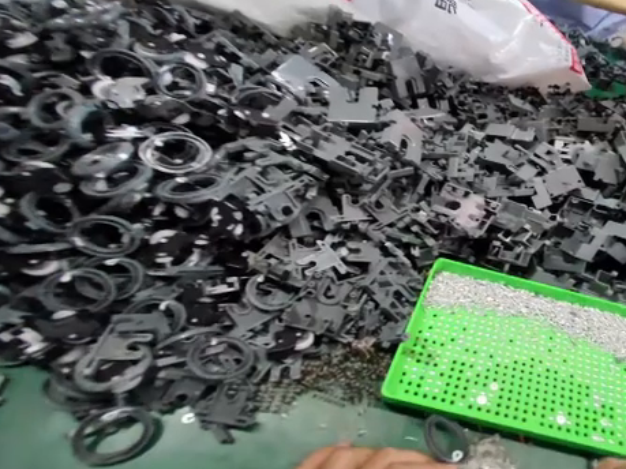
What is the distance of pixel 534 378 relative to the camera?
0.340 meters

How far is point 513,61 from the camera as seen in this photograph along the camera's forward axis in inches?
21.95

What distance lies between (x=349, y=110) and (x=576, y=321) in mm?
323

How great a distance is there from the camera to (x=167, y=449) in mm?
353

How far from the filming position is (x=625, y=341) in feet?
1.129

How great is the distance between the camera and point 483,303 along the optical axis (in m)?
0.381

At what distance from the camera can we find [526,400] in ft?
1.083

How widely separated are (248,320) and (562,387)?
10.13 inches

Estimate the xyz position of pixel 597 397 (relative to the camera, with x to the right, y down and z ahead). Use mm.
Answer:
(224, 180, 325)

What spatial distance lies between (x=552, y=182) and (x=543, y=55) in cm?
36.5

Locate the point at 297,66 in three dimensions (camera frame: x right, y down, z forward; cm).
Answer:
(-1.8, -22.0, 43.6)

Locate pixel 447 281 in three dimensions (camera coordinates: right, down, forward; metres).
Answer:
(0.120, 0.059, 0.396)

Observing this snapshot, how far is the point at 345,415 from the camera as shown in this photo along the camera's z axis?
35.1 centimetres

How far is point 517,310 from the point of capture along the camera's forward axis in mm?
374

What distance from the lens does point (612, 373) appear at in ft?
1.097
